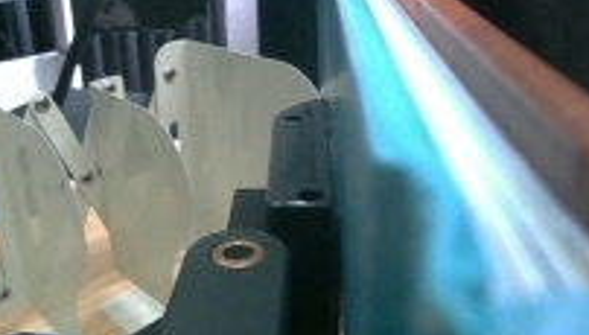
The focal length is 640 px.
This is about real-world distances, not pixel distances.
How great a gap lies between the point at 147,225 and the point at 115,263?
0.065 metres

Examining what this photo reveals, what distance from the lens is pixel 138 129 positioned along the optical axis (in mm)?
366

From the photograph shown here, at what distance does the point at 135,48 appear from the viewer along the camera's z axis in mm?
2409

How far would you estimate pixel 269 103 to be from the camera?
38.4cm

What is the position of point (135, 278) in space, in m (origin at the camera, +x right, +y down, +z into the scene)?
(-0.105, 0.073, 0.425)

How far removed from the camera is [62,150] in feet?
1.293

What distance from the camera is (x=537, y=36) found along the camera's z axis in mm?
1350

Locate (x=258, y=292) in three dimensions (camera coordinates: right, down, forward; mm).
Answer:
(-4, 15, 76)

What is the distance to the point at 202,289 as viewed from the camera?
0.251 feet

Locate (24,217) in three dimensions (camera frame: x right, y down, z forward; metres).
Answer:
(-0.156, 0.028, 0.370)

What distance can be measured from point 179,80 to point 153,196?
0.315 feet

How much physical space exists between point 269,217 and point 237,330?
0.028 meters

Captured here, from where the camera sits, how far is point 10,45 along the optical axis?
2.077 m

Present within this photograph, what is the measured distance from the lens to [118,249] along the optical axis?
1.416ft

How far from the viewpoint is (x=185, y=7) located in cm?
122.4
